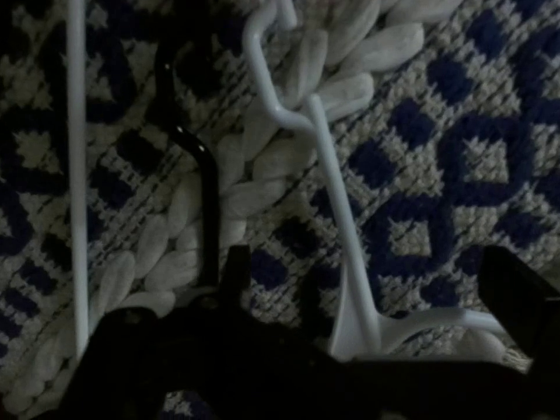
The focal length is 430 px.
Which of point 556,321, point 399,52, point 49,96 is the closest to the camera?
point 556,321

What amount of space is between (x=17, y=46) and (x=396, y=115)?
0.495 ft

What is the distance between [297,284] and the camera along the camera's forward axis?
0.187 meters

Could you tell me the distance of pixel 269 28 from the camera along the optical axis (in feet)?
0.484

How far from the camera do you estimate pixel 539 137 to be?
16.6cm

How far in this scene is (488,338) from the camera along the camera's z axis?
0.636 ft

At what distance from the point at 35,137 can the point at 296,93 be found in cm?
11.3

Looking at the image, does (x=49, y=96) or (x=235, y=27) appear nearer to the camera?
(x=235, y=27)

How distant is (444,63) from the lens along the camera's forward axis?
158mm

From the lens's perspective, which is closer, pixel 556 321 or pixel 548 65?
pixel 556 321

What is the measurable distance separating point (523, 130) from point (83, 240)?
0.187 metres

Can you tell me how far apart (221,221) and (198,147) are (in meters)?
0.032

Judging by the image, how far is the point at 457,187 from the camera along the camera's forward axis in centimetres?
17.2

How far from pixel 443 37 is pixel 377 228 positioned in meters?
0.077

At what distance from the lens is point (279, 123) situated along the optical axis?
6.06 inches

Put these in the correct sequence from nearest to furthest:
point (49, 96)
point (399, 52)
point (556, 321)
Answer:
point (556, 321)
point (399, 52)
point (49, 96)

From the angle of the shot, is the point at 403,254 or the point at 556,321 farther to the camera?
the point at 403,254

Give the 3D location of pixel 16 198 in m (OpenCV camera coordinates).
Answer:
(-0.119, -0.005, 0.193)

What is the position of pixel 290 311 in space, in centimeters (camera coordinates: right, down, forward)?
(0.5, 4.6, 19.2)

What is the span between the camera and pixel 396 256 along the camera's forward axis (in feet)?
0.597

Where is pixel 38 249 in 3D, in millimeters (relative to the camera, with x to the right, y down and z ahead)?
(-113, 19, 201)

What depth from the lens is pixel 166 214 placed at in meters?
0.184

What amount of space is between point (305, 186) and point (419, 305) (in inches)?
2.94
